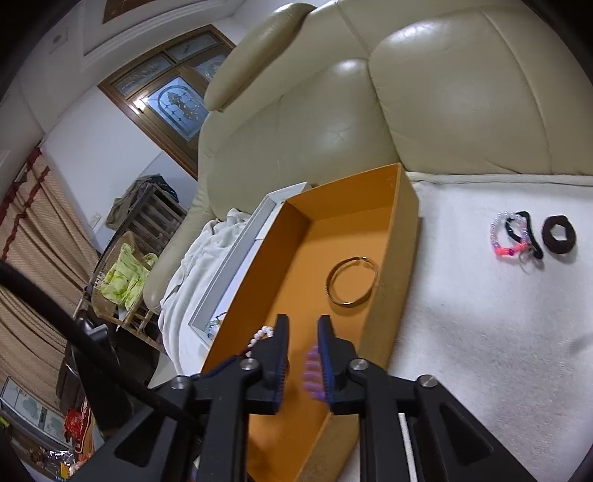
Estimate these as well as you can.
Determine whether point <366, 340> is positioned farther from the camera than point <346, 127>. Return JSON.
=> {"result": false}
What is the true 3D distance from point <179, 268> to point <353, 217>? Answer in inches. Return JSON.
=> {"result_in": 26.0}
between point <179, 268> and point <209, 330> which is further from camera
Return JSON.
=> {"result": "point <179, 268>"}
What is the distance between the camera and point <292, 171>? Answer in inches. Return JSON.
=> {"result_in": 17.1}
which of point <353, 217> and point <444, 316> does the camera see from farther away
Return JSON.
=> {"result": "point <353, 217>"}
